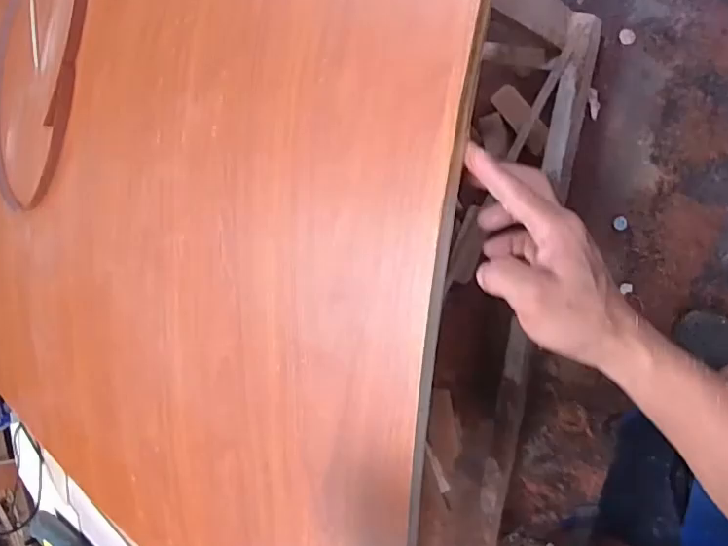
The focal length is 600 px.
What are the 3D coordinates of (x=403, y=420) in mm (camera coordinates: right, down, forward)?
(26, 105, 424)

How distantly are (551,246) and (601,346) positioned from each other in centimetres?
7.0

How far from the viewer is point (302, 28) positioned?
440 mm

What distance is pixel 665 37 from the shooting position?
103.1cm

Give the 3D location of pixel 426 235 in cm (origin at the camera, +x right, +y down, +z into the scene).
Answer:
(4.0, -2.5, 39.0)

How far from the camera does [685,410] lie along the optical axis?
1.091ft

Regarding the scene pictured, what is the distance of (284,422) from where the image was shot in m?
0.51

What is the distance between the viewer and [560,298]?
33.5cm

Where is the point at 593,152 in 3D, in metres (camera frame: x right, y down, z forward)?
(0.467, -0.256, 1.166)

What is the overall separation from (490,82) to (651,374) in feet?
3.43

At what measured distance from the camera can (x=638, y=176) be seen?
3.645 feet

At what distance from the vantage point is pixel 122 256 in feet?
2.12

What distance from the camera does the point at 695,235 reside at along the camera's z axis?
105.9cm

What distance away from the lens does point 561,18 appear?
89.7 centimetres
